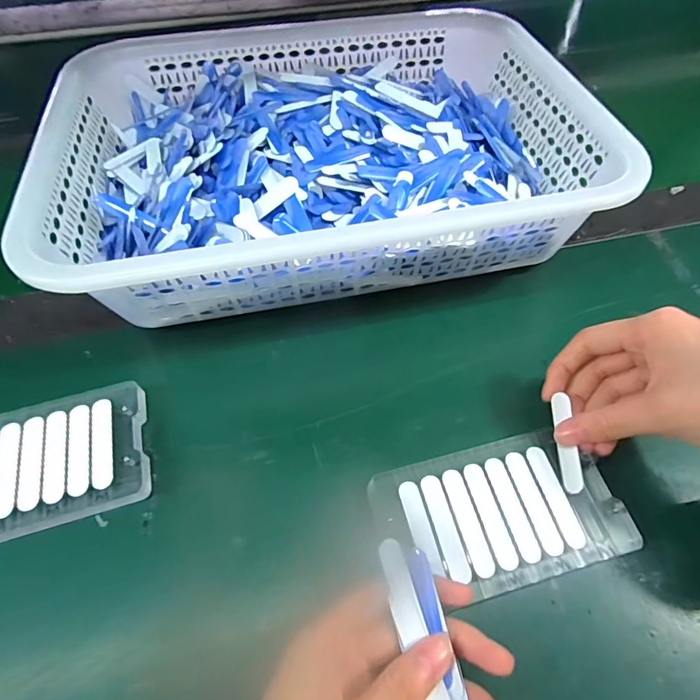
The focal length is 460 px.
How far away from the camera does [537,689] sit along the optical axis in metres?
0.205

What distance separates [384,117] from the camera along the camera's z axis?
347 millimetres

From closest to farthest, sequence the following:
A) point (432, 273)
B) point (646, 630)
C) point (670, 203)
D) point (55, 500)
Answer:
point (646, 630), point (55, 500), point (432, 273), point (670, 203)

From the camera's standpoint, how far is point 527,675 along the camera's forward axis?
207 millimetres

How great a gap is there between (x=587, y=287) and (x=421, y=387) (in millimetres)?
148

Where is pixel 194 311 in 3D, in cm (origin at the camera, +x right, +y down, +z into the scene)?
(-9.4, -2.4, 28.2)

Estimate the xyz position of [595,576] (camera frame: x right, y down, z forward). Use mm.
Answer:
(121, 111, 226)

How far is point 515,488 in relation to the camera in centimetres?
23.6

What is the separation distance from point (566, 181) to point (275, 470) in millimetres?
278

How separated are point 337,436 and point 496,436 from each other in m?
0.090

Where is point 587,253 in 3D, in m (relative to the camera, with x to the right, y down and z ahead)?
(0.180, -0.073, 0.338)

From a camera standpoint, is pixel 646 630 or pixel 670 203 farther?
pixel 670 203

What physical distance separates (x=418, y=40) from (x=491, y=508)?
38.8cm

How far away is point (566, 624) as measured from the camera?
216mm

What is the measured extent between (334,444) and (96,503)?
0.126 m

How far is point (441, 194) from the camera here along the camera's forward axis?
0.972 feet

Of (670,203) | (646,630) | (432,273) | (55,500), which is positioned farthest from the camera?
(670,203)

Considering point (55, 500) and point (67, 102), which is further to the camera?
point (67, 102)

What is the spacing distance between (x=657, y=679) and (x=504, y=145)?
339 mm

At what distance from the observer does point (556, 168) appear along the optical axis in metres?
0.327

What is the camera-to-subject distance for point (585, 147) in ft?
0.981

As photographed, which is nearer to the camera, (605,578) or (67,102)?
(605,578)

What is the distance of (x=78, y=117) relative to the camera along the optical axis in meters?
0.325
